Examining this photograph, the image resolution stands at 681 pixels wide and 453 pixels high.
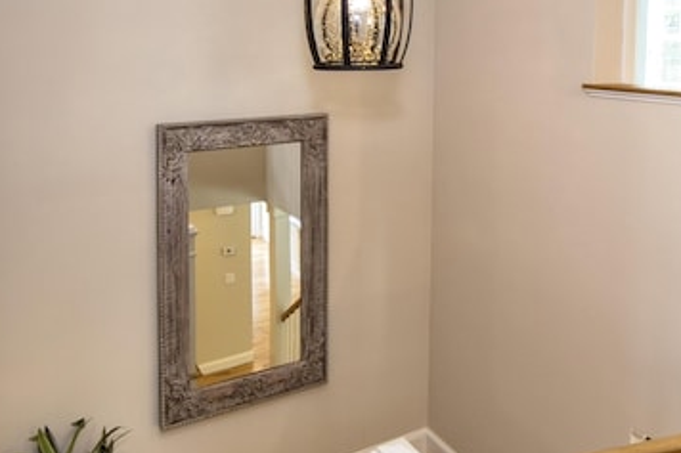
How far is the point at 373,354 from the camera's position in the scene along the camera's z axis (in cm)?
401

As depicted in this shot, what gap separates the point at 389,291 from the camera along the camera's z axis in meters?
4.01

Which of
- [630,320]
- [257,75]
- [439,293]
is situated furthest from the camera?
[439,293]

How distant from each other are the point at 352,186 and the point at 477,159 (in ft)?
1.92

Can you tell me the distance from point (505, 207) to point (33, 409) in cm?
208

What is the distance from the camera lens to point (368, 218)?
3872 millimetres

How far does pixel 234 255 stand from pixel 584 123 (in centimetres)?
152

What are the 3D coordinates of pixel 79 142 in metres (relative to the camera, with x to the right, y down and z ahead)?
(-0.95, -0.30, 3.05)

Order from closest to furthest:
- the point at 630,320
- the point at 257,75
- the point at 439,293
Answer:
the point at 630,320, the point at 257,75, the point at 439,293

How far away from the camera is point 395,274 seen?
400cm

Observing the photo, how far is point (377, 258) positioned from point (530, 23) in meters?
1.30

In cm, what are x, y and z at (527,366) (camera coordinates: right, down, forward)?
(81, 61, 346)

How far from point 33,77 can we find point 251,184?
0.94 m

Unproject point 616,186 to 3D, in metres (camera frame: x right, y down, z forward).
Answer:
(1.00, -0.15, 2.92)

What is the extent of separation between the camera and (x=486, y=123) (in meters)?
3.61

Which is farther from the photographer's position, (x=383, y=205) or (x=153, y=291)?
(x=383, y=205)

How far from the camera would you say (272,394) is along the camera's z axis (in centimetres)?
369

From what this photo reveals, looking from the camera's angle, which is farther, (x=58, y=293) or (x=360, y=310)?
(x=360, y=310)

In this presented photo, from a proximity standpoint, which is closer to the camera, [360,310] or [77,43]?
[77,43]

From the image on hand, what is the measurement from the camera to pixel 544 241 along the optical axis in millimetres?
3310

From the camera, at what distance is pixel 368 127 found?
380 centimetres

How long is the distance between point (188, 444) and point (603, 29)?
7.82 ft

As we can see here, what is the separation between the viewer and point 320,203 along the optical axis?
12.0 ft
